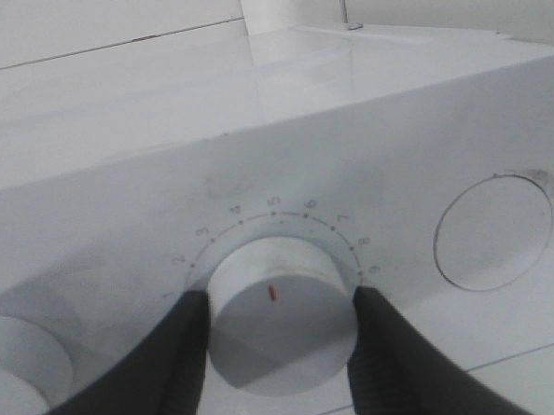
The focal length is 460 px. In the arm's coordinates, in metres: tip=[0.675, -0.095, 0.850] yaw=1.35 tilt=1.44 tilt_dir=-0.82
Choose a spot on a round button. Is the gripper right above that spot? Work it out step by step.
Round button: pixel (492, 232)
Where the gripper would land: (275, 327)
Offset right in the image ≈ -0.011 m (as if seen from straight overhead; perspective puts the point's pixel right of the landing spot)
Offset up in the image ≈ -0.001 m
Image right, in the arm's axes = (cos(yaw), sin(yaw)) = (cos(1.35), sin(1.35)) = (0.219, 0.976)
Image up, in the arm's axes = (-sin(yaw), cos(yaw)) = (-0.976, 0.219)
Move = offset right * image right + offset up * image up = -0.011 * (0.219, 0.976) + (-0.001) * (-0.976, 0.219) = (-0.001, -0.011) m
Target = tip + move = (0.675, -0.095) + (-0.001, -0.011) = (0.674, -0.106) m
Length of the move = sqrt((-0.001)^2 + (-0.011)^2) = 0.011 m
Lined up (within 0.02 m)? 0.011 < 0.02, so yes
